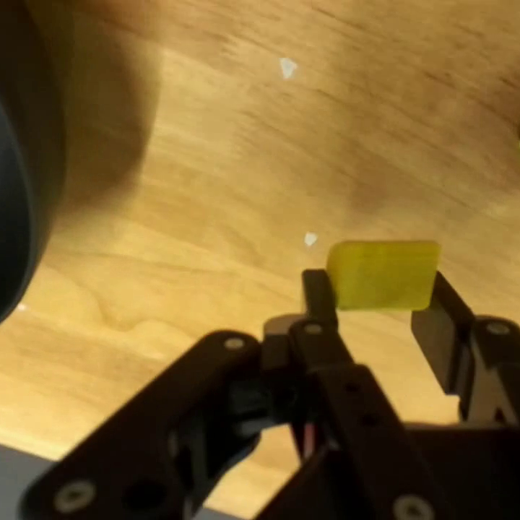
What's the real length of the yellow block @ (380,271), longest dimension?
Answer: around 0.031 m
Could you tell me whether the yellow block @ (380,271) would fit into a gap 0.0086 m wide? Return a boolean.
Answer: false
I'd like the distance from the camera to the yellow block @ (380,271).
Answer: around 0.151 m
